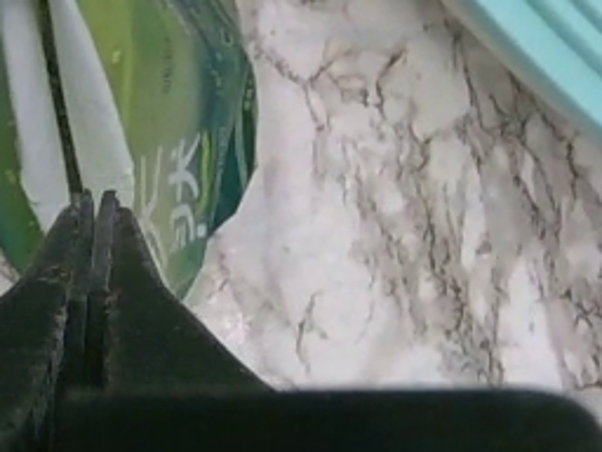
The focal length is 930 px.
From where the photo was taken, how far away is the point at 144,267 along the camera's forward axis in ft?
0.38

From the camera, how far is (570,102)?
1.102 feet

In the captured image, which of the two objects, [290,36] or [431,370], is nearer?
[290,36]

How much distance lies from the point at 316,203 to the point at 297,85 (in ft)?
0.17

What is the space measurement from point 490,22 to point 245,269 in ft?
0.48

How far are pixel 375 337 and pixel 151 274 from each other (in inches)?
12.33

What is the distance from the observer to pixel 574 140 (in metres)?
0.43

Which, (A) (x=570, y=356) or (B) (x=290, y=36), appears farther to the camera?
(A) (x=570, y=356)

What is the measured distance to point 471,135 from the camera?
0.42 meters

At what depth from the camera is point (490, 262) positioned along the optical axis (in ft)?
1.41

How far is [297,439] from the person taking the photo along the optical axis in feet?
0.11

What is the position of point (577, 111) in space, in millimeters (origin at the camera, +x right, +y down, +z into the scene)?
(94, -40, 337)

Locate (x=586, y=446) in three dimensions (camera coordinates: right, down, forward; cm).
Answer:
(1.0, 0.8, 3.7)

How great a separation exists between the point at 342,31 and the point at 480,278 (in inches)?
4.88

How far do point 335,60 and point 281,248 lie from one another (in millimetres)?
85

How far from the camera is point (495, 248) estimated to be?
429 mm

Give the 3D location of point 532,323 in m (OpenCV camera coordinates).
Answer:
(0.099, 0.041, 0.436)

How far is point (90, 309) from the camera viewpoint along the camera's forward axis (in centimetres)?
10.0

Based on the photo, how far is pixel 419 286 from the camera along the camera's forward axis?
422 mm

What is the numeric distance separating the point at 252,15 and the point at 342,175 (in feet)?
0.26
